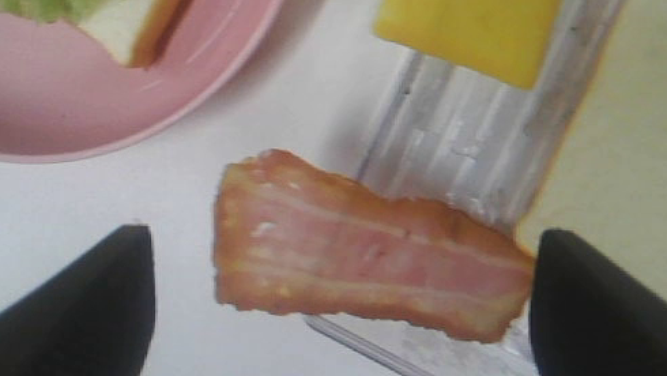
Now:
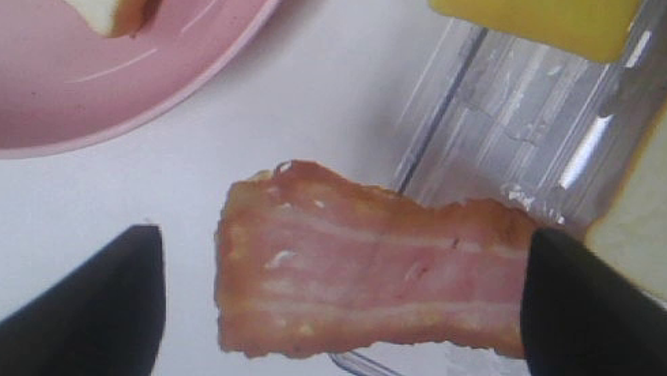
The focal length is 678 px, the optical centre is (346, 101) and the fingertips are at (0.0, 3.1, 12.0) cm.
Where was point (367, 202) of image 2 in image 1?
[331, 186]
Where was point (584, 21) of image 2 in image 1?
[498, 50]
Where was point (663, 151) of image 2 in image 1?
[571, 158]
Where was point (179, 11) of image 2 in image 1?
[183, 48]
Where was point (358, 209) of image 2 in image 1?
[324, 192]
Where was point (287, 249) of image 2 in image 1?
[269, 221]
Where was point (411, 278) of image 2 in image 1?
[371, 259]
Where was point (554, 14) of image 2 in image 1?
[472, 43]
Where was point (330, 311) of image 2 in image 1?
[303, 277]
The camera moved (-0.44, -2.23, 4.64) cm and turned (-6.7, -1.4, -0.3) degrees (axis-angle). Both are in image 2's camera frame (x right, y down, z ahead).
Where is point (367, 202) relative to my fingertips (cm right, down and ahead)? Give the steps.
Match in image 1: (331, 186)
Lens distortion: small
With the camera's turn undone = (331, 186) rotated by (6.7, 1.4, 0.3) degrees = (347, 106)
Disparity in y = 106 - 202 = -96 px
Pixels from centre = 106 - 101 = 5 px
Depth = (focal length * move down - pixels from centre * move ahead) / disparity = (678 * (-2.23) - 5 * 4.64) / (-96) = (-1511.94 - 23.2) / (-96) = -1535.14 / (-96) = 16.0 cm
Right of the camera = (x - centre x) * depth / focal length = (367 - 346) * 16.0 / 678 = 0.5 cm
Down from the camera = (y - centre y) * depth / focal length = (202 - 101) * 16.0 / 678 = 2.4 cm
From the fingertips = (right, down, depth) - fingertips = (0.5, 2.4, 16.0) - (0.0, 3.1, 12.0) = (0.5, -0.7, 4.0) cm
Between the fingers? no
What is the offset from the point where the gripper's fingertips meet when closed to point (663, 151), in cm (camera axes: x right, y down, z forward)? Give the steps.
Match in image 1: (571, 158)
Lens distortion: small
With the camera's turn undone = (571, 158) rotated by (6.7, 1.4, 0.3) degrees = (589, 80)
Disparity in x = 589 - 663 = -74 px
Pixels from centre = 589 - 346 = 243 px
Depth = (focal length * move right - pixels from centre * move ahead) / disparity = (678 * (-0.44) - 243 * 4.64) / (-74) = (-298.32 - 1127.52) / (-74) = -1425.84 / (-74) = 19.3 cm
Right of the camera = (x - centre x) * depth / focal length = (663 - 346) * 19.3 / 678 = 9.0 cm
Down from the camera = (y - centre y) * depth / focal length = (151 - 101) * 19.3 / 678 = 1.4 cm
From the fingertips = (right, down, depth) - fingertips = (9.0, 1.4, 19.3) - (0.0, 3.1, 12.0) = (9.0, -1.7, 7.3) cm
Between the fingers? no
